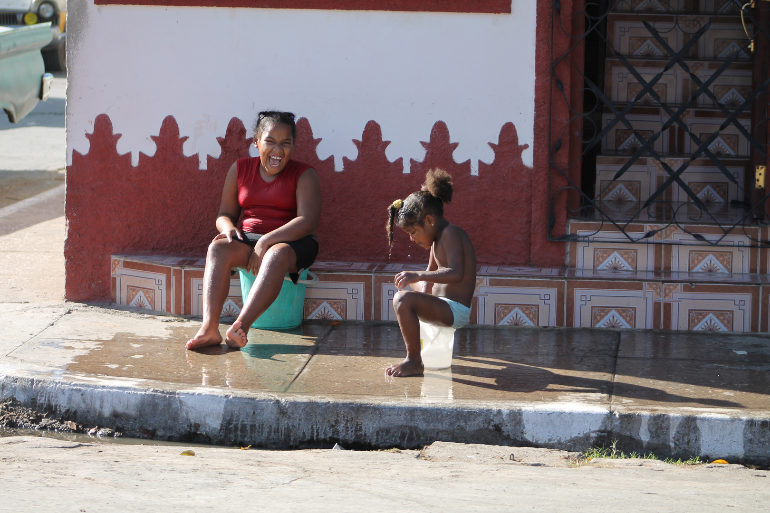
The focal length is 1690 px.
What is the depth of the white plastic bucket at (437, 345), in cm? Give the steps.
Opposite edges: (437, 325), (437, 369)
Physical size ≈ 21.9 cm
Size in the image = 369 − 325 = 44 px
Depth = focal length × physical size ÷ size in the image = 1690 × 21.9 ÷ 44 = 841.2 cm
